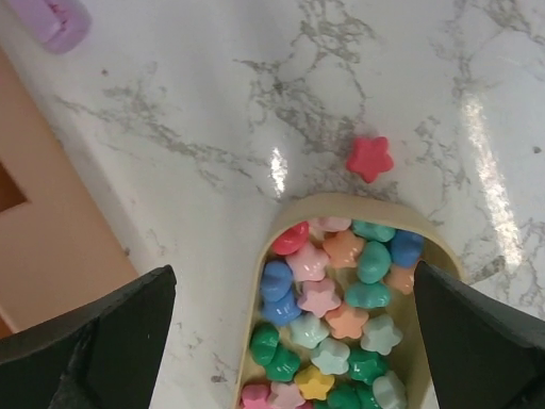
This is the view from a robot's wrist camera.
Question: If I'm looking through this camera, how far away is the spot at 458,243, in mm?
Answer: I'd say 226 mm.

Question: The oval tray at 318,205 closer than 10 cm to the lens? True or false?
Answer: false

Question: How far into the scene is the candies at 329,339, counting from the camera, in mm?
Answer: That's 242 mm.

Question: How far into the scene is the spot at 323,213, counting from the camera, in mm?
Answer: Approximately 188 mm.

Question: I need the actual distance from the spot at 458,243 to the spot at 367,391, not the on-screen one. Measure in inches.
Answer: approx 4.1 in

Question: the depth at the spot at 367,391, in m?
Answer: About 0.245 m from the camera.

